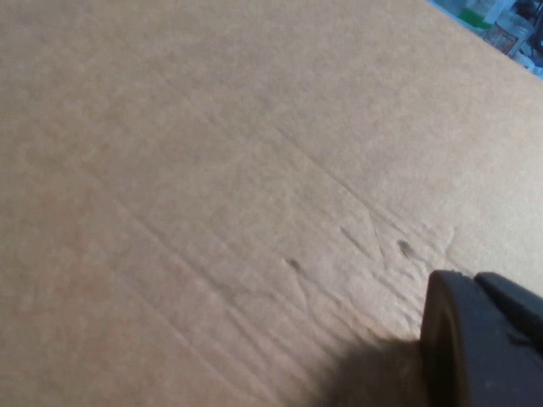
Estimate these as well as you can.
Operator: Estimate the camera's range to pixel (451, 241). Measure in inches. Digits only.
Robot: 6.8
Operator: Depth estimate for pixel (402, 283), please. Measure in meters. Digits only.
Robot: 0.154
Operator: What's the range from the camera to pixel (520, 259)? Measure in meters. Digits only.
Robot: 0.179
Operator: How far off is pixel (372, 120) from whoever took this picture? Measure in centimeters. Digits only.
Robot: 20.0
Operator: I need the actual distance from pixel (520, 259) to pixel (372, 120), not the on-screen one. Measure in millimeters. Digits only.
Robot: 73
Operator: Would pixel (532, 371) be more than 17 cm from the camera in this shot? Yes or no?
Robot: No.
